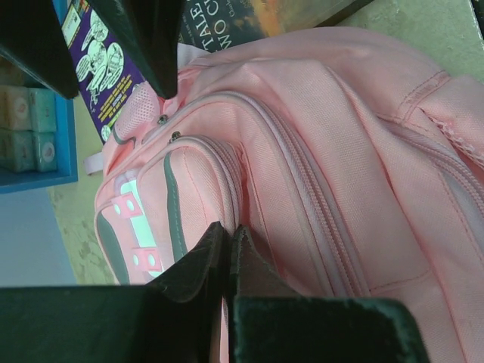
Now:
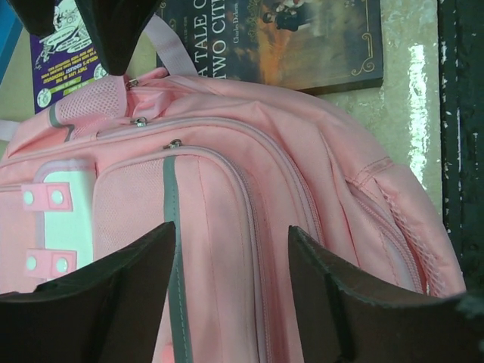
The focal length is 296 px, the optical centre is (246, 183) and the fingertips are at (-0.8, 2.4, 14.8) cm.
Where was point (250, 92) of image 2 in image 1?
[253, 50]
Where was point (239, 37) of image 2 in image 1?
[233, 9]
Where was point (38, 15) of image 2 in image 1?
[65, 80]
